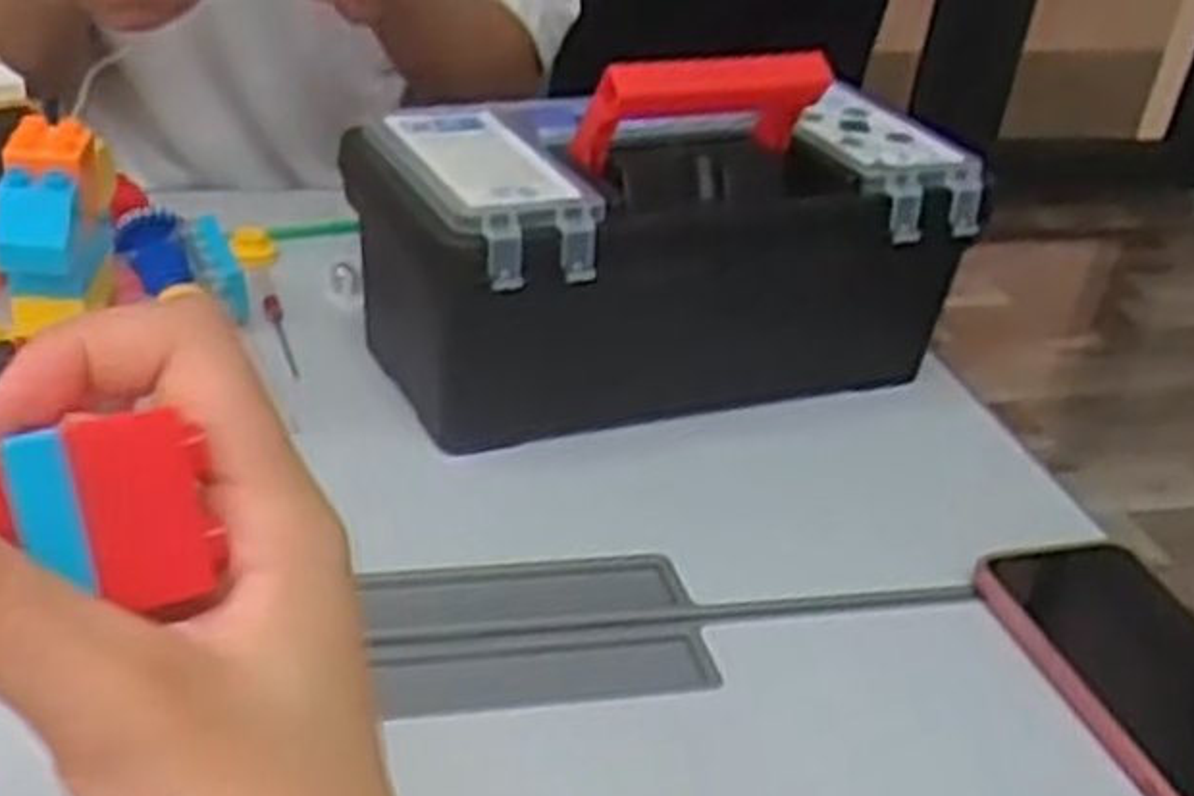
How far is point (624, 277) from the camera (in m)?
0.673
